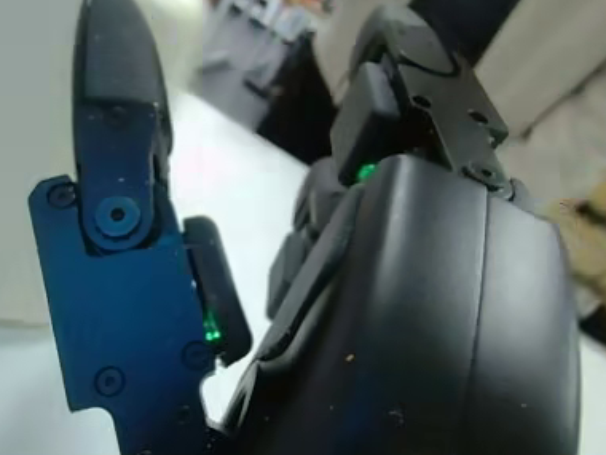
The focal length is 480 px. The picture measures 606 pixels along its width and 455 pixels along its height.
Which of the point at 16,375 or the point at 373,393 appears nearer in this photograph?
the point at 373,393

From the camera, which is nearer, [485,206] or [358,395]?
[358,395]

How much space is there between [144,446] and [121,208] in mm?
34

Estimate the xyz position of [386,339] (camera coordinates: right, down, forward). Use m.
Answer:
(0.010, 0.014, 0.060)

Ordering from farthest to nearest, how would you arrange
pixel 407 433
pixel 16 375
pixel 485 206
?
pixel 16 375 > pixel 485 206 > pixel 407 433

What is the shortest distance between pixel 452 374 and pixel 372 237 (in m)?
0.021

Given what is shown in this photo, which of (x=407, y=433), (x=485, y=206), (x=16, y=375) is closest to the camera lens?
(x=407, y=433)

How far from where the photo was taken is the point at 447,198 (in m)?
0.077

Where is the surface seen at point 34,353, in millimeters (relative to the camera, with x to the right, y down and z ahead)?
(-112, 52, 185)

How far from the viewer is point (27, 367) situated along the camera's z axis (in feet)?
0.585

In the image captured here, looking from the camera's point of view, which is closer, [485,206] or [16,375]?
[485,206]

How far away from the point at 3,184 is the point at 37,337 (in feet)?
0.255

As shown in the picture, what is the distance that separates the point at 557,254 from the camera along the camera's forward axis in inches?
3.07

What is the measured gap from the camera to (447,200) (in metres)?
0.076

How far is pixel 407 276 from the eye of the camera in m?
0.066

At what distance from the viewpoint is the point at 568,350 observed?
0.069 meters

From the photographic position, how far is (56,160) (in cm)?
15.3

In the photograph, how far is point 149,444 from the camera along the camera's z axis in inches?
2.48

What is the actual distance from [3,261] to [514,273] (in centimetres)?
16.3

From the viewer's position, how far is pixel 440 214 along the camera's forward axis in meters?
0.074

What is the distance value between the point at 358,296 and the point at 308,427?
1.8cm

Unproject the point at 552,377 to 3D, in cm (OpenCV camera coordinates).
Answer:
(3.2, 2.0, 6.6)
